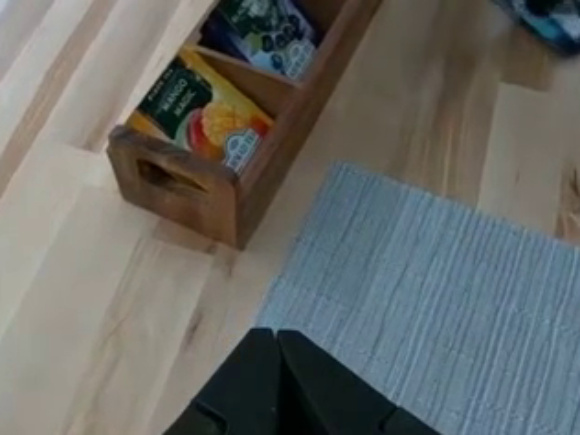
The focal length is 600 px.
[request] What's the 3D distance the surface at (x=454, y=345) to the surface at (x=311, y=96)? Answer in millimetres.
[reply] Roughly 158 mm.
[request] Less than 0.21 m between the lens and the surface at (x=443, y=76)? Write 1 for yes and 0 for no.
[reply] 0
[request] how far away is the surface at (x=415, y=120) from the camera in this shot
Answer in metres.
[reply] About 0.386 m from the camera.
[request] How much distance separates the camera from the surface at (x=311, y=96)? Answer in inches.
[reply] About 13.7 in.
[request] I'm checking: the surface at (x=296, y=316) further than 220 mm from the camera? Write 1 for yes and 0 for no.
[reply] 1
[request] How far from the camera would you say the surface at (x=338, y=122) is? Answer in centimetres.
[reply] Around 38.2 cm.
